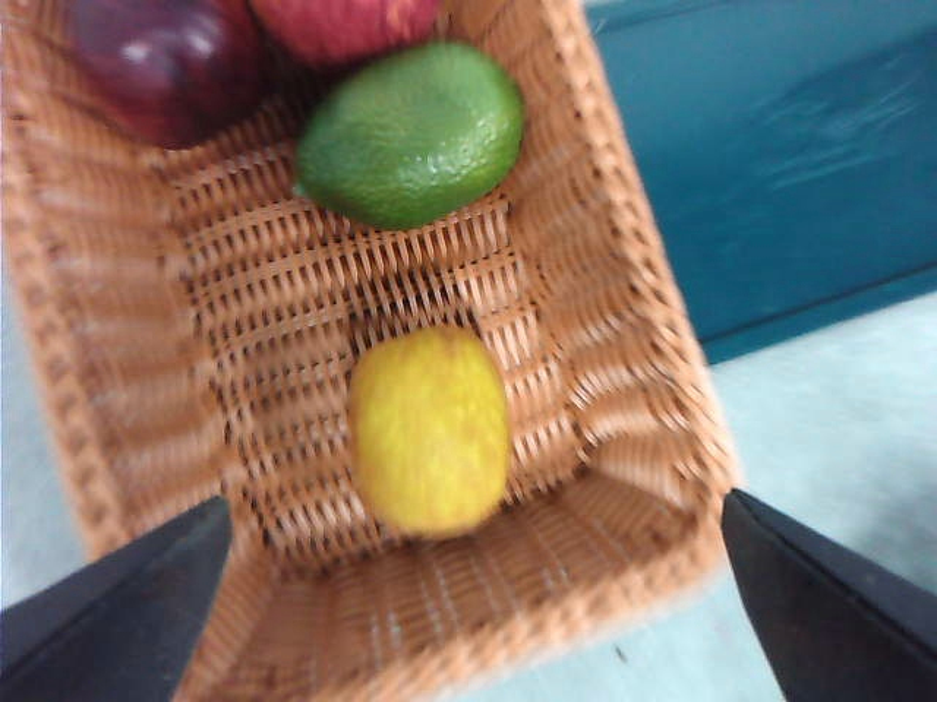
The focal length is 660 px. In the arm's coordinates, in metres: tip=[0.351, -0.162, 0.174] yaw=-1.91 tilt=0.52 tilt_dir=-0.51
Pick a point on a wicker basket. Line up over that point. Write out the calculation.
Wicker basket: pixel (617, 367)
Going straight down, the gripper lands at: (457, 489)
Error right in the picture ≈ 0.057 m
Error up in the picture ≈ 0.041 m
Picture right, in the arm's axes = (cos(yaw), sin(yaw)) = (cos(-1.91), sin(-1.91)) = (-0.333, -0.943)
Picture up, in the arm's axes = (-sin(yaw), cos(yaw)) = (0.943, -0.333)
Move = error right × picture right + error up × picture up = 0.057 × (-0.333, -0.943) + 0.041 × (0.943, -0.333) = (0.020, -0.067) m
Target = tip + move = (0.351, -0.162) + (0.020, -0.067) = (0.371, -0.229) m
Distance to move = √(0.020² + (-0.067)²) = 0.070 m
Already lined up (within 0.02 m)? 0.070 ≥ 0.02, so no
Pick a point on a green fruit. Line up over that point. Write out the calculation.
Green fruit: pixel (410, 135)
Going straight down, the gripper lands at: (457, 489)
Error right in the picture ≈ -0.016 m
Error up in the picture ≈ 0.113 m
Picture right, in the arm's axes = (cos(yaw), sin(yaw)) = (cos(-1.91), sin(-1.91)) = (-0.333, -0.943)
Picture up, in the arm's axes = (-sin(yaw), cos(yaw)) = (0.943, -0.333)
Move = error right × picture right + error up × picture up = -0.016 × (-0.333, -0.943) + 0.113 × (0.943, -0.333) = (0.112, -0.023) m
Target = tip + move = (0.351, -0.162) + (0.112, -0.023) = (0.463, -0.185) m
Distance to move = √(0.112² + (-0.023)²) = 0.114 m
Already lined up (within 0.02 m)? 0.114 ≥ 0.02, so no
